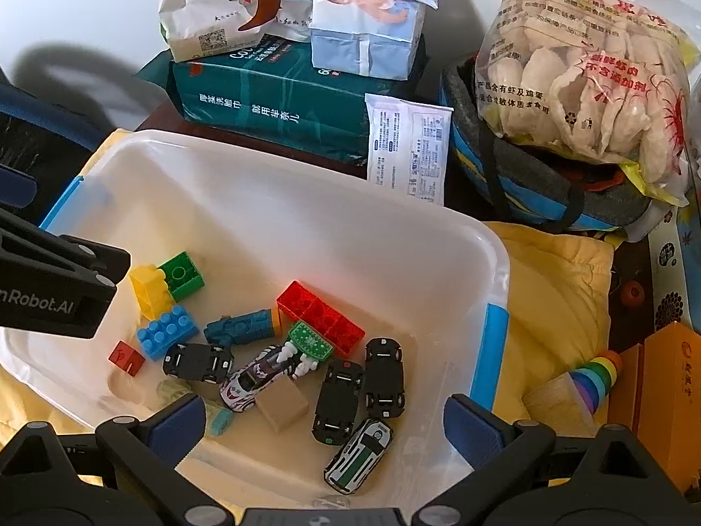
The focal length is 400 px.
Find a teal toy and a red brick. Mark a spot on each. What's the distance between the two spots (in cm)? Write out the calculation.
Teal toy: at (245, 325), depth ≈ 31.7 cm
Red brick: at (322, 316), depth ≈ 32.6 cm
Gap in the image plane ≈ 6.3 cm
Depth gap = 32.6 − 31.7 = 0.9 cm
Distance = √(gap in the image plane² + depth gap²) = √(6.3² + 0.9²) = 6.4 cm
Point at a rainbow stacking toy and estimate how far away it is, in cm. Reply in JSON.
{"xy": [595, 381], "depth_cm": 28.9}
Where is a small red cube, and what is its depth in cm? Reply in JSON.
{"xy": [127, 358], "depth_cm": 30.0}
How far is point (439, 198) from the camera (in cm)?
36.5
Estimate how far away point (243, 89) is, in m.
0.39
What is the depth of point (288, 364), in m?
0.31
